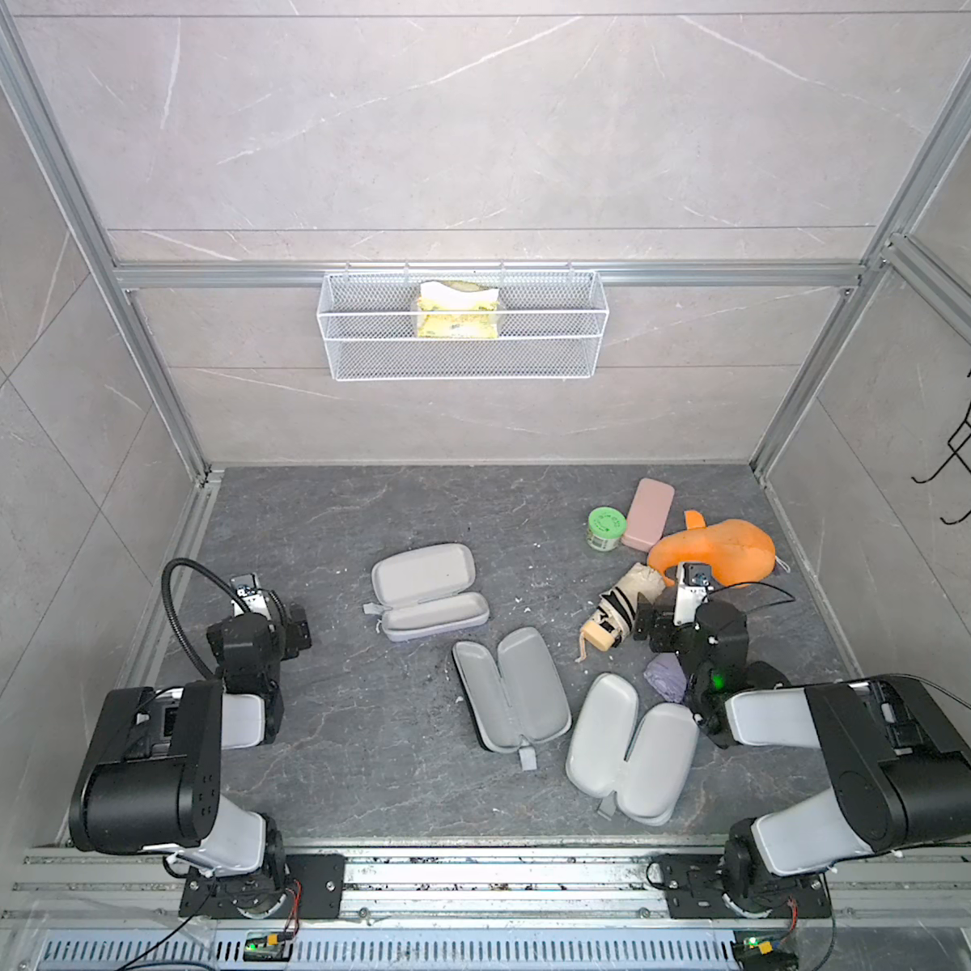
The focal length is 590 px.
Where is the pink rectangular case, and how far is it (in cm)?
(651, 507), 112.8 cm
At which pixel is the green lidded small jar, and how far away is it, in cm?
(606, 525), 107.2 cm
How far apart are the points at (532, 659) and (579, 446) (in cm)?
48.9
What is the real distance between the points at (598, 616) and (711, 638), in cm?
26.4
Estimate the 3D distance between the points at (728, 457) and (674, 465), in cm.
12.8
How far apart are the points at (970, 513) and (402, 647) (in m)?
0.816
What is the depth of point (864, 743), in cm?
47.3
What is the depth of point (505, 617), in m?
1.008
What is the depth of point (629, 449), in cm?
124.5
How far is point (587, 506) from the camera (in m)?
1.167
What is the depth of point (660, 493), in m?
1.152
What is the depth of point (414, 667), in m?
0.950
